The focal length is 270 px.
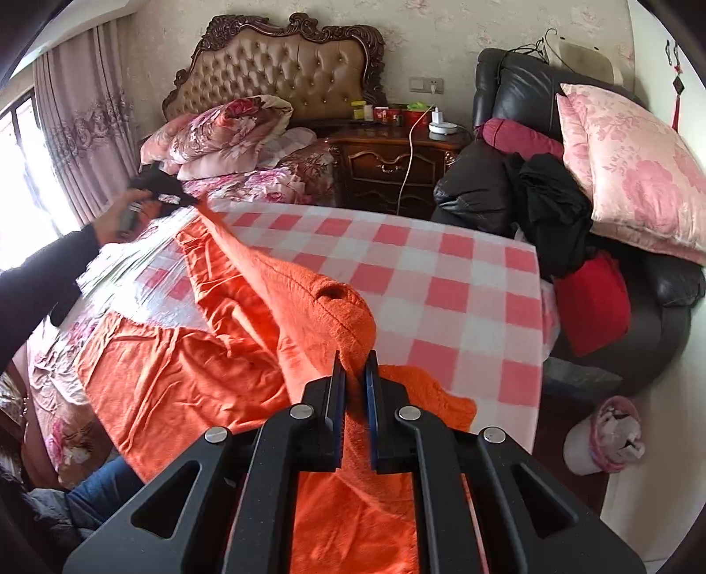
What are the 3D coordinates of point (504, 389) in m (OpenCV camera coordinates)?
(0.168, 0.108, 0.262)

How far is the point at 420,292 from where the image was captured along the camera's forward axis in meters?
0.372

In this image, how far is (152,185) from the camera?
38.9cm

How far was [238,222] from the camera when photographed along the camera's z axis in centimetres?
57.8

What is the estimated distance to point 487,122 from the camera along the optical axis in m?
0.711

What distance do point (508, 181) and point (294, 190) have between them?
77.9 centimetres

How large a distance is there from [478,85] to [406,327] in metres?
1.085

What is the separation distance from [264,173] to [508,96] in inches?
42.90

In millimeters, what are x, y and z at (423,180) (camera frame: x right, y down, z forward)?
(274, -454, 1002)

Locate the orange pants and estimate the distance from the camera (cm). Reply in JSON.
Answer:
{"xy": [185, 375], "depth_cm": 31.7}

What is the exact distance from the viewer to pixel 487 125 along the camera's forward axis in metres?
0.714

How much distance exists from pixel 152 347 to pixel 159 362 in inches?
1.80

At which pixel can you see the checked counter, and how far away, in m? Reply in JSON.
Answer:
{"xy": [441, 282], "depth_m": 0.379}

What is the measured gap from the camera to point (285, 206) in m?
0.589

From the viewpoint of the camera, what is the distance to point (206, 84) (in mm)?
1348

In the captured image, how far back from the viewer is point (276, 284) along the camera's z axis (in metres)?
0.157

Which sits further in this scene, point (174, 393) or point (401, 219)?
point (401, 219)

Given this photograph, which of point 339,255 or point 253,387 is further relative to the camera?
point 339,255

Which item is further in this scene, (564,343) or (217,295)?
(564,343)
